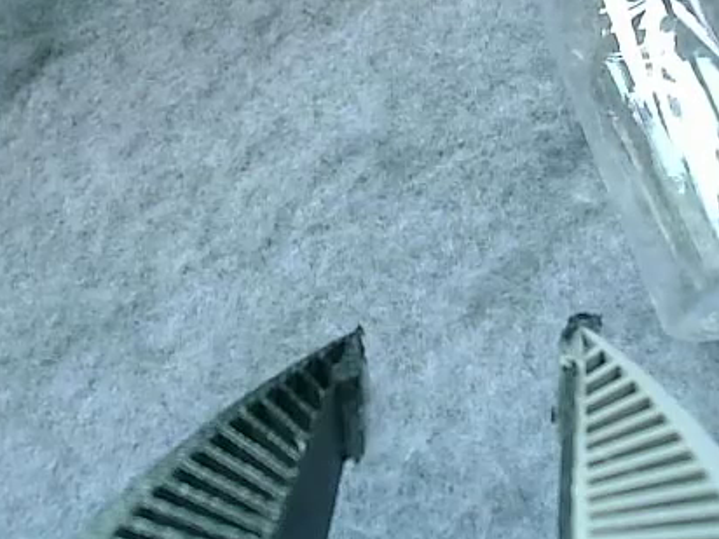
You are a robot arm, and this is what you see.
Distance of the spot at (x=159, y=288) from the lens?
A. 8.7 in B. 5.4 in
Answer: A
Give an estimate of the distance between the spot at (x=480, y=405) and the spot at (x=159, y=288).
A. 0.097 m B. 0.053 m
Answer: A
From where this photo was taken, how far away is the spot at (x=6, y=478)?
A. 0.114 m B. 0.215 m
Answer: B
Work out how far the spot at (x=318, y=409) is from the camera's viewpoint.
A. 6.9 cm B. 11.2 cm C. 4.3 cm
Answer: B
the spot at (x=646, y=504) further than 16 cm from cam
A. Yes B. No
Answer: B
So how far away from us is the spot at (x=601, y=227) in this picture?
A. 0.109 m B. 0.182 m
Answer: B
